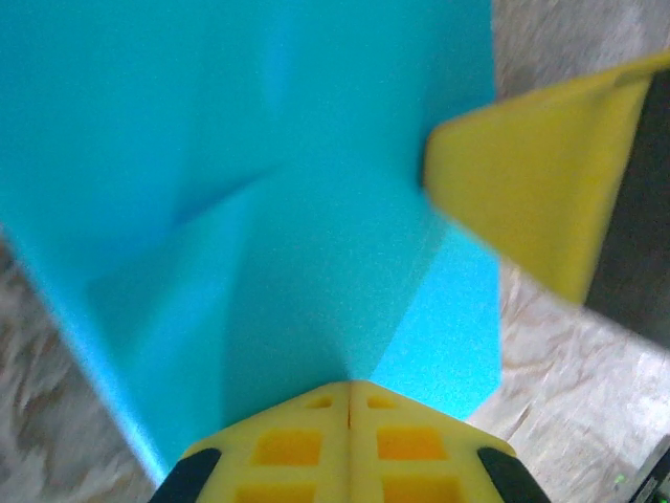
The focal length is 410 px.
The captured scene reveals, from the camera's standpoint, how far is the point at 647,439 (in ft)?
1.051

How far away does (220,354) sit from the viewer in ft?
0.231

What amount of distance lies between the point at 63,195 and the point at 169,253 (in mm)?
15

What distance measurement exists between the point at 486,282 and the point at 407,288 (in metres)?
0.033

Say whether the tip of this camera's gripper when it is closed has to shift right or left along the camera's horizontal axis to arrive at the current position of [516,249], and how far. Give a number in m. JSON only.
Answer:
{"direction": "right", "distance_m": 0.030}

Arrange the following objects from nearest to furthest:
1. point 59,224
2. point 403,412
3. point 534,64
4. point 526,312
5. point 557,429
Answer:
point 59,224 < point 403,412 < point 534,64 < point 526,312 < point 557,429

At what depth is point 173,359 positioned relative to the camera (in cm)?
6.6

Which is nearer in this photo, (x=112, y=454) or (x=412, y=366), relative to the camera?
(x=112, y=454)

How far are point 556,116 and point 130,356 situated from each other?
0.242 ft

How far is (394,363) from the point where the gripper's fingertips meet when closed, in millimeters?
16

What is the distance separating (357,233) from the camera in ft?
0.270

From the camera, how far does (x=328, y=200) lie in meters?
0.076

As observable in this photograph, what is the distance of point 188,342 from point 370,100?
5.3 cm

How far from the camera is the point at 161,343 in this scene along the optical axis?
64mm

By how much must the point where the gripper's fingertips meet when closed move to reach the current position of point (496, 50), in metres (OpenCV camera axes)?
(0.035, -0.082, 0.002)

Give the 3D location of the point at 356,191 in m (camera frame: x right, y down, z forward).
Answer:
(0.003, -0.012, 0.080)

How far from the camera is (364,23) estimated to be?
0.072 metres

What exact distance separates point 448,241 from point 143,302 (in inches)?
2.74

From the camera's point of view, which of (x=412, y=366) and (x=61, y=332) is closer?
(x=61, y=332)

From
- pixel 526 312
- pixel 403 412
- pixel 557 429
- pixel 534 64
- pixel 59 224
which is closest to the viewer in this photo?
pixel 59 224

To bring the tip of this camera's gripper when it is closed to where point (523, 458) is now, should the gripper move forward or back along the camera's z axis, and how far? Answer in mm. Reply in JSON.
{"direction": "forward", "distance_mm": 79}

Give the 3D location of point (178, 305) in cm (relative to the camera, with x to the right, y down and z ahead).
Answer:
(-2.5, 0.8, 6.4)

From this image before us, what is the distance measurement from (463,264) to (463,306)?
0.042 ft

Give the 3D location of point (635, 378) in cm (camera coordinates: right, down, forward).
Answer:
(18.1, 7.8, 24.9)

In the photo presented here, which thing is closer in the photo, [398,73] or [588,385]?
[398,73]

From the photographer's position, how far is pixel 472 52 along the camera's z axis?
90 mm

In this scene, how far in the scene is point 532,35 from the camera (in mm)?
101
